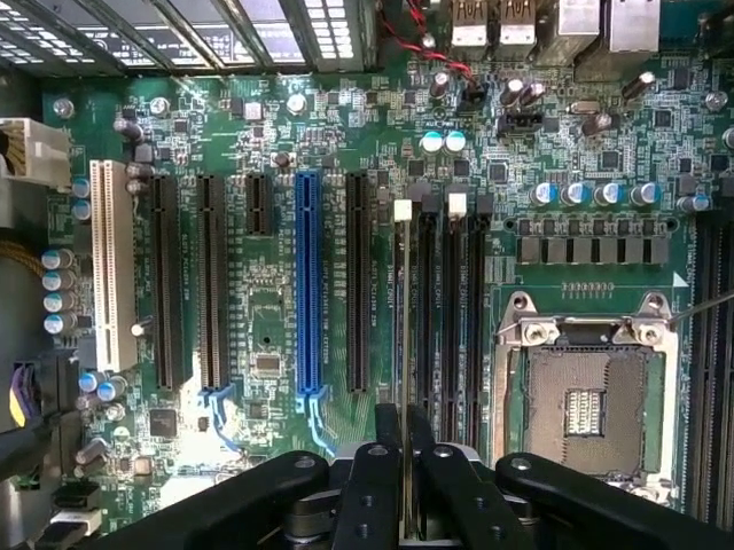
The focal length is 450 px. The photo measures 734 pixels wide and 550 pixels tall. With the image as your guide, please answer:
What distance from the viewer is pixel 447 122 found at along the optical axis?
0.608 feet

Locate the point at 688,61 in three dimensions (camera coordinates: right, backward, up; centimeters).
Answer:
(13.0, -18.0, 8.9)

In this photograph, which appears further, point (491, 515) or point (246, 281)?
point (246, 281)

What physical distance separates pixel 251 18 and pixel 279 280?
97 millimetres

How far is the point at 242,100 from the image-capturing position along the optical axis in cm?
18.8

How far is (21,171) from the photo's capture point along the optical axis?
16.8cm

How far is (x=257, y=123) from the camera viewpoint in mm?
189

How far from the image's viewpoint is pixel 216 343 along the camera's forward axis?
0.611ft

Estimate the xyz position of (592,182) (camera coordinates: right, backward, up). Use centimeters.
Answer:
(9.3, -18.4, 4.0)

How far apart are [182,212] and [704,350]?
0.226 metres

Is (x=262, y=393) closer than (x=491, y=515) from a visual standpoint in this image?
No

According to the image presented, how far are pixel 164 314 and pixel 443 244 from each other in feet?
0.387

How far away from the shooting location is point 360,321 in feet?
0.619

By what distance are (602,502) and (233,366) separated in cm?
15.1

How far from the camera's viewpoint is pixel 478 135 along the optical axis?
0.185 meters

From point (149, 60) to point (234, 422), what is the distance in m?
0.153

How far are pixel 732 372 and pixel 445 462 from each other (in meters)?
0.155

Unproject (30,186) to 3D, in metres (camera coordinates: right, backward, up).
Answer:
(-0.140, -0.187, 0.039)

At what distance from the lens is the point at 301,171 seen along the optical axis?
188mm

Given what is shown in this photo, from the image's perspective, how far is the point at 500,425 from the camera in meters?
0.191
